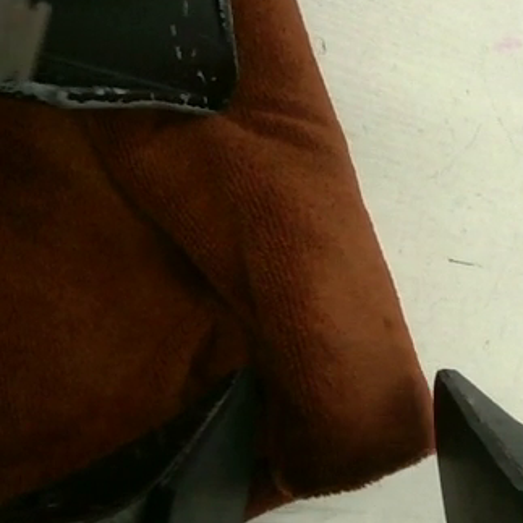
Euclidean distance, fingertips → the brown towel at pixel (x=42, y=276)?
3.0 in
